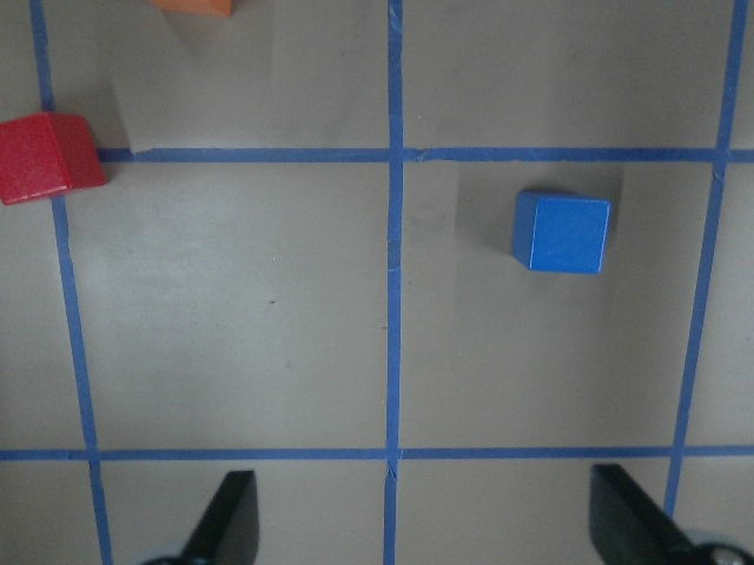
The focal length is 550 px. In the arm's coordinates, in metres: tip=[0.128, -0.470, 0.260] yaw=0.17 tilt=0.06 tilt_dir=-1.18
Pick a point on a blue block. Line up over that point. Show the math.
Blue block: at (561, 226)
Going straight down, the gripper lands at: (391, 299)
Gap right in the picture ≈ 0.111 m
Gap up in the picture ≈ 0.058 m
Picture right, in the arm's axes = (cos(yaw), sin(yaw)) = (cos(0.17), sin(0.17)) = (0.986, 0.169)
Picture up, in the arm's axes = (-sin(yaw), cos(yaw)) = (-0.169, 0.986)
Move = gap right · picture right + gap up · picture up = 0.111 · (0.986, 0.169) + 0.058 · (-0.169, 0.986) = (0.100, 0.076) m
Target = tip + move = (0.128, -0.470) + (0.100, 0.076) = (0.228, -0.394) m
Distance to move = √(0.100² + 0.076²) = 0.126 m
Lined up before moving (within 0.02 m)? 0.126 ≥ 0.02, so no
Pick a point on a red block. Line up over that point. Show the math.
Red block: at (48, 153)
Going straight down, the gripper lands at: (391, 299)
Gap right in the picture ≈ -0.217 m
Gap up in the picture ≈ 0.111 m
Picture right, in the arm's axes = (cos(yaw), sin(yaw)) = (cos(0.17), sin(0.17)) = (0.986, 0.169)
Picture up, in the arm's axes = (-sin(yaw), cos(yaw)) = (-0.169, 0.986)
Move = gap right · picture right + gap up · picture up = -0.217 · (0.986, 0.169) + 0.111 · (-0.169, 0.986) = (-0.233, 0.073) m
Target = tip + move = (0.128, -0.470) + (-0.233, 0.073) = (-0.105, -0.397) m
Distance to move = √((-0.233)² + 0.073²) = 0.244 m
Lined up before moving (within 0.02 m)? 0.244 ≥ 0.02, so no
